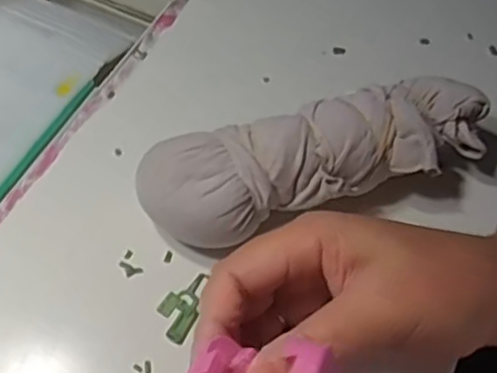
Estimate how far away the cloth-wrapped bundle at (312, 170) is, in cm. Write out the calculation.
Edge pixels: (138, 199), (489, 109)
Physical size ≈ 20.4 cm
Size in the image = √((489 − 138)² + (199 − 109)²) = 362 px
Focal length ≈ 650 px
Distance from the camera = focal length × physical size / size in the image = 650 × 20.4 / 362 = 36.6 cm
